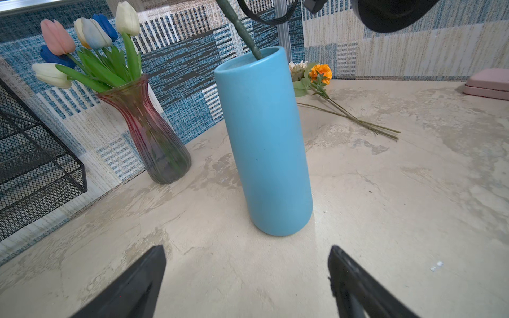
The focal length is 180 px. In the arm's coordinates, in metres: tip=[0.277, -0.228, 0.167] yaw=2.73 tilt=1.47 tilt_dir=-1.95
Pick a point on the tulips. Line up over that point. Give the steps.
Tulips: pixel (91, 36)
Going straight down, the gripper lands: below the image
Gap right in the image ≈ -0.211 m
Gap up in the image ≈ 0.291 m
Image right, in the arm's axes = (cos(yaw), sin(yaw)) = (cos(2.73), sin(2.73)) = (-0.916, 0.400)
Image up, in the arm's axes = (-sin(yaw), cos(yaw)) = (-0.400, -0.916)
Move = gap right × image right + gap up × image up = -0.211 × (-0.916, 0.400) + 0.291 × (-0.400, -0.916) = (0.077, -0.351) m
New position = tip + move = (0.277, -0.228) + (0.077, -0.351) = (0.354, -0.579) m
Distance to move = √(0.077² + (-0.351)²) = 0.359 m
Lined up to begin with (within 0.02 m)? 0.359 ≥ 0.02, so no
